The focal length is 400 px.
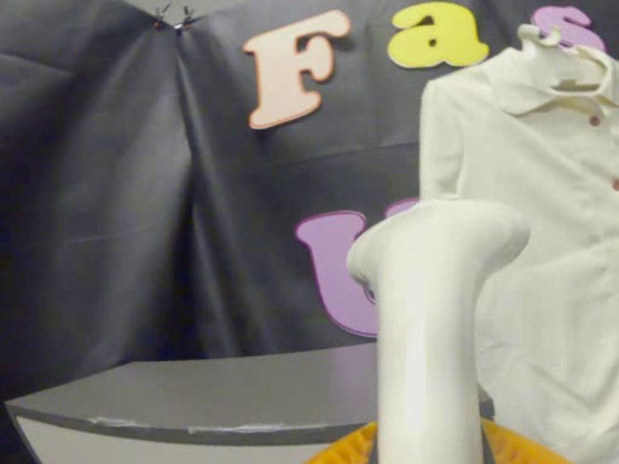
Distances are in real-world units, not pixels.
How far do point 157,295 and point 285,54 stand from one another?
2.200ft

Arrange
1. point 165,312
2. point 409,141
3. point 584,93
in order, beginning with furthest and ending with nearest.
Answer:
point 409,141 → point 165,312 → point 584,93

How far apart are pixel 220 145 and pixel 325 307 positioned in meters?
0.478

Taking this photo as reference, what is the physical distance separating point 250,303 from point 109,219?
1.180ft

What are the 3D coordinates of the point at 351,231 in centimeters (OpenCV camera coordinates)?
(8.4, -0.2, 80.8)

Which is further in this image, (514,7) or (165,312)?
(514,7)

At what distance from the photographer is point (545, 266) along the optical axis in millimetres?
360

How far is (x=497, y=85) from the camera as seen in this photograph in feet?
1.393

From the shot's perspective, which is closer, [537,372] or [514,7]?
[537,372]

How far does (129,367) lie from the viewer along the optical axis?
1.873ft

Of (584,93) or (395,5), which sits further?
(395,5)

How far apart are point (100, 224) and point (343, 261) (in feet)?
1.633

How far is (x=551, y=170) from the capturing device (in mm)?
382

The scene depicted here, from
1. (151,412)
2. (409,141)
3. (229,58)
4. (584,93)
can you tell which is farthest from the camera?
(229,58)

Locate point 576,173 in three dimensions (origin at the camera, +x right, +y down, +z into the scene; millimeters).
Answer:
(297, -84, 374)

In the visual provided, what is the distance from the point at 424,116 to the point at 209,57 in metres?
0.732

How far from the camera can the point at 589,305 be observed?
13.34 inches

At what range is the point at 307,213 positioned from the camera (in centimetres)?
83.1

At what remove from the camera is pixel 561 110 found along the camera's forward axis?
0.394 meters

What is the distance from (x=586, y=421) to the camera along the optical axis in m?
0.299

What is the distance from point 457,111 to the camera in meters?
0.435

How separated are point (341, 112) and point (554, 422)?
771 millimetres

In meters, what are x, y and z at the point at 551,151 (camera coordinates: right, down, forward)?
(0.271, -0.114, 0.387)
